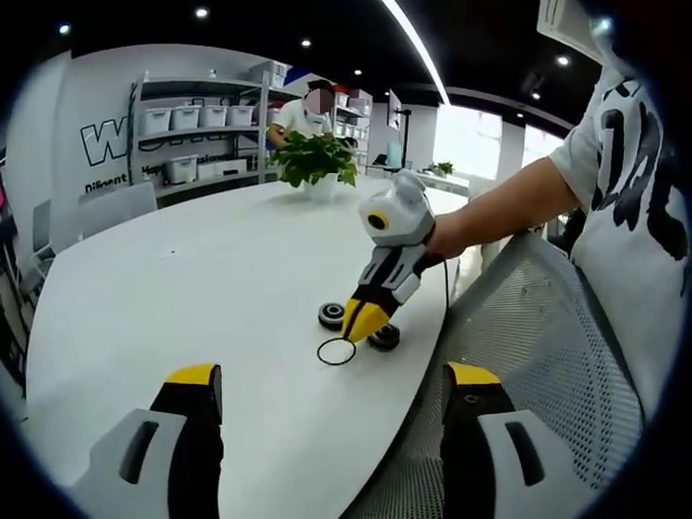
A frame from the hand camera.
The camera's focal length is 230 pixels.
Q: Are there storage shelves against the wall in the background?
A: Yes, there are shelves against the wall.
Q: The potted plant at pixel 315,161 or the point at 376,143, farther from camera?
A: point at 376,143
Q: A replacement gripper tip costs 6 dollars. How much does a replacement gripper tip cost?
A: 6 dollars
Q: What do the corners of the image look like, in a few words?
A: Dark, from the wide-angle lens
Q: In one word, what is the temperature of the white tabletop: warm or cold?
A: Unknown
